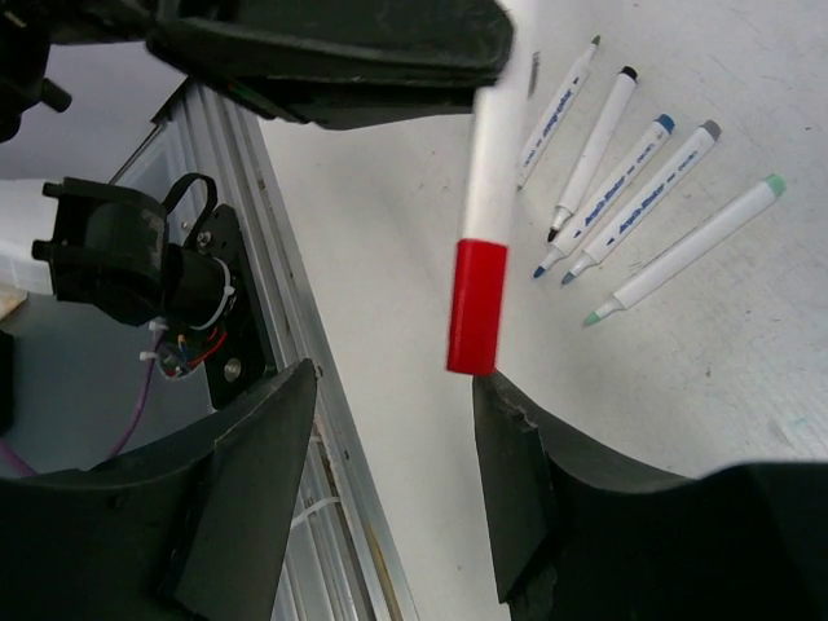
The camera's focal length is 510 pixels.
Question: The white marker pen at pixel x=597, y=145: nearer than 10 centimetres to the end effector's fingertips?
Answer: No.

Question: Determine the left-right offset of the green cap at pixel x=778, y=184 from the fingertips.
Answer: Right by 17.9 centimetres.

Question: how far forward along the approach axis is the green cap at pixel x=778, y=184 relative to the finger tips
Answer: 12.0 centimetres.

